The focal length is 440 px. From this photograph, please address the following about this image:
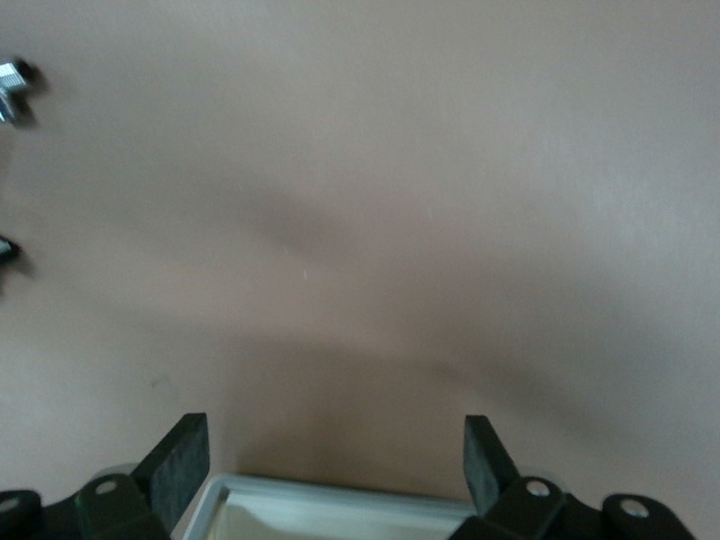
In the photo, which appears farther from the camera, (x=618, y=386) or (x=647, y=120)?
(x=618, y=386)

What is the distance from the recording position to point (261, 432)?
0.409 meters

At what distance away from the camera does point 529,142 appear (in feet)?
1.027

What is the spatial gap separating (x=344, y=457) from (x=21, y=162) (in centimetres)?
36.9

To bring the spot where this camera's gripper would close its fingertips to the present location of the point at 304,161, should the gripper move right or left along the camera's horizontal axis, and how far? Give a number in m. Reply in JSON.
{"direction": "left", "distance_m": 0.034}

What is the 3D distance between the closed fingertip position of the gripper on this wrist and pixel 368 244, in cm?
19.9

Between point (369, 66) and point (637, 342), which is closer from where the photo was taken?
point (369, 66)

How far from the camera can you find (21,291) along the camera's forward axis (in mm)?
375

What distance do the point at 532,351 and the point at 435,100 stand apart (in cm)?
21.7

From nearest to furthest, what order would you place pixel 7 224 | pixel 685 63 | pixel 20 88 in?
1. pixel 685 63
2. pixel 20 88
3. pixel 7 224

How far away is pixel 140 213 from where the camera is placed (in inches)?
13.62

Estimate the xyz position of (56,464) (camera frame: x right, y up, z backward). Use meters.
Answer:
(-0.309, -0.190, -0.435)

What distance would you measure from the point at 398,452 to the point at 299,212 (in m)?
0.241

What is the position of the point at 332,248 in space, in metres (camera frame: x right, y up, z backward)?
(-0.025, 0.021, -0.346)

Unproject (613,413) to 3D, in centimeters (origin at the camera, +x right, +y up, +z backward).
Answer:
(22.1, -12.2, -38.2)

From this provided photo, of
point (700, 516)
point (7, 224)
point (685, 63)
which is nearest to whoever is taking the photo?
point (685, 63)

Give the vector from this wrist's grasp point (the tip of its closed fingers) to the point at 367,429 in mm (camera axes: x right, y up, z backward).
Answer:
(14, -80, -237)

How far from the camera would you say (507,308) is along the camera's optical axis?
13.98 inches

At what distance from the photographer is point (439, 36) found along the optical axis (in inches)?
11.58

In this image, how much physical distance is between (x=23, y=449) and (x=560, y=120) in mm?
570

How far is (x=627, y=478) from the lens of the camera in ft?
1.323

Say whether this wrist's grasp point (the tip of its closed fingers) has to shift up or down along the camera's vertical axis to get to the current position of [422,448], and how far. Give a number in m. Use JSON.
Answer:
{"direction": "down", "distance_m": 0.099}

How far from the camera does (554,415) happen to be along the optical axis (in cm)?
38.6

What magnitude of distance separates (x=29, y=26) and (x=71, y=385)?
0.297 metres

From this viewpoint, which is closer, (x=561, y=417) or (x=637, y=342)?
(x=637, y=342)

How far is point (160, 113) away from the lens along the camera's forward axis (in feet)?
1.051

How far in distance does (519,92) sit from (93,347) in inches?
16.11
